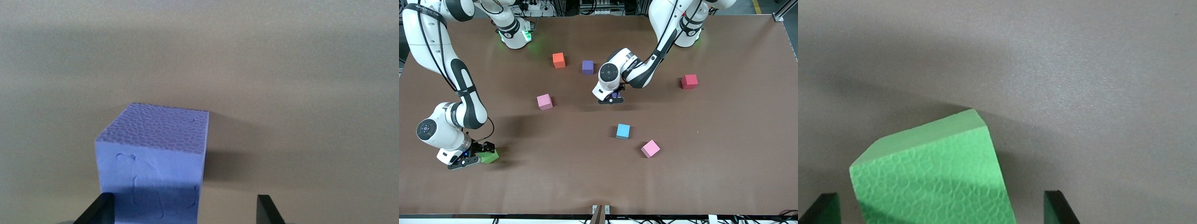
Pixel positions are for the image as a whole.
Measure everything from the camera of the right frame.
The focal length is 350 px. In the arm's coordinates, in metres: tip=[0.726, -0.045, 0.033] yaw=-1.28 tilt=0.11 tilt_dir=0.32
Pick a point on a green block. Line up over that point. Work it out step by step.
Green block: pixel (937, 208)
Spot straight below the gripper: (943, 196)
Gap right in the picture ≈ -0.001 m
Gap up in the picture ≈ 0.004 m
Picture right, in the arm's axes = (cos(yaw), sin(yaw)) = (cos(-1.28), sin(-1.28)) = (0.287, -0.958)
Picture up, in the arm's axes = (-sin(yaw), cos(yaw)) = (0.958, 0.287)
Move = gap right · picture right + gap up · picture up = -0.001 · (0.287, -0.958) + 0.004 · (0.958, 0.287) = (0.004, 0.002) m
New position = tip + move = (0.726, -0.045) + (0.004, 0.002) = (0.730, -0.043) m
Length of the move = √(0.004² + 0.002²) = 0.004 m
Already lined up (within 0.02 m)? 0.004 < 0.02, so yes
